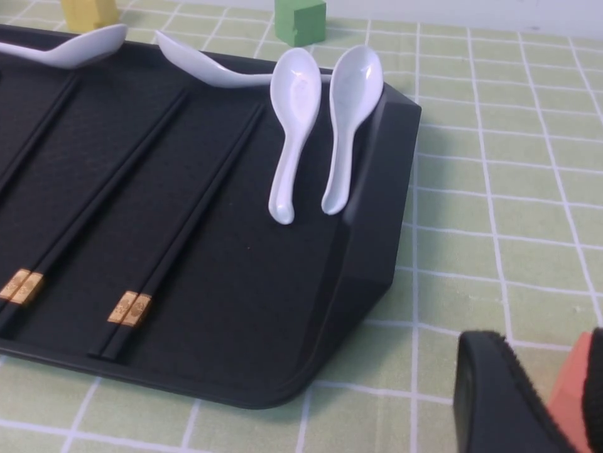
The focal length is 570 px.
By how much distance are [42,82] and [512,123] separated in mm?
382

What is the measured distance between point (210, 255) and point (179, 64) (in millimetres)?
196

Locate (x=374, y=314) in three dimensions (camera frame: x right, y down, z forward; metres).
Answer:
(0.039, 0.047, 0.303)

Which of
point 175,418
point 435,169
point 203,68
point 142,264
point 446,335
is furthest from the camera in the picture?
point 203,68

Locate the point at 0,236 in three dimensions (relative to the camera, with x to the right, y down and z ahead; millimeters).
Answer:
(-179, 6, 346)

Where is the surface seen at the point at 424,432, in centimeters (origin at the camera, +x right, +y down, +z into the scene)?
(5.5, 9.1, 25.1)

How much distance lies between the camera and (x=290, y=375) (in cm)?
27.1

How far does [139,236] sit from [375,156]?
154 millimetres

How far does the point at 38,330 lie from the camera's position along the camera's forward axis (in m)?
0.295

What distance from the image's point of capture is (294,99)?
41.2 centimetres

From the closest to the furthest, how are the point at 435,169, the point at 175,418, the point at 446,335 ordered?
the point at 175,418
the point at 446,335
the point at 435,169

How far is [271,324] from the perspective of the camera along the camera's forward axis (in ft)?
0.965

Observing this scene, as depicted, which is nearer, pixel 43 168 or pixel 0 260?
pixel 0 260

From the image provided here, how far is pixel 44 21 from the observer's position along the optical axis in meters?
0.581

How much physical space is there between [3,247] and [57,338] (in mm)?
82

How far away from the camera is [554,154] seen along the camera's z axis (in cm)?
41.9

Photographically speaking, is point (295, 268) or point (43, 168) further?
point (43, 168)

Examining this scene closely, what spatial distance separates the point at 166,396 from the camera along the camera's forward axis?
26.6 cm

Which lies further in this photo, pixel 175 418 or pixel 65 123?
pixel 65 123

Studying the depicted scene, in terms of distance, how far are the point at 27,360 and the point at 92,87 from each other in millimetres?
266

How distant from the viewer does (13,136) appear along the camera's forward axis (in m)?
0.423

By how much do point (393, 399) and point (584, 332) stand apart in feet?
0.360

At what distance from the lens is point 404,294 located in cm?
31.5
